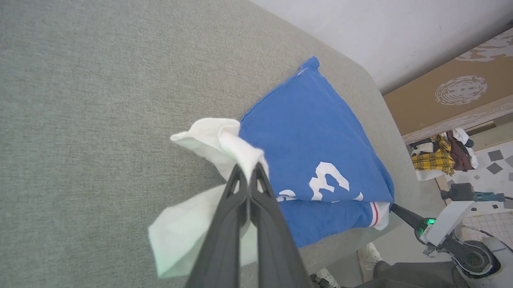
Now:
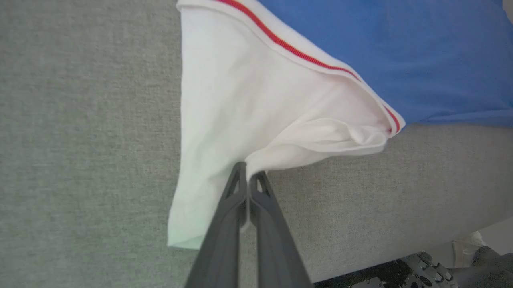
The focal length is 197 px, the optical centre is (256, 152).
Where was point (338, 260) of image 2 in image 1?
out of view
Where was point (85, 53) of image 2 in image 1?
out of view
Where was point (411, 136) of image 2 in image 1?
hidden
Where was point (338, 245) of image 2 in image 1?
out of view
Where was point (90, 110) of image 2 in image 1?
out of view
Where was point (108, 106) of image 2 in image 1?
out of view
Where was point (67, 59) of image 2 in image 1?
out of view
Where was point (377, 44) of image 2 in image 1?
hidden
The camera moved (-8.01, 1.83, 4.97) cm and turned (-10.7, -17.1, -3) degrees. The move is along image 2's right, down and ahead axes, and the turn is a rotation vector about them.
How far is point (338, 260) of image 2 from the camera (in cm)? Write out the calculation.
Same point in image 1: out of view, so can't triangulate
Depth by eye ≈ 15.1 cm
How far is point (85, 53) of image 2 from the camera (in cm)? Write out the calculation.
Same point in image 1: out of view, so can't triangulate
Depth by eye ≈ 9.7 cm
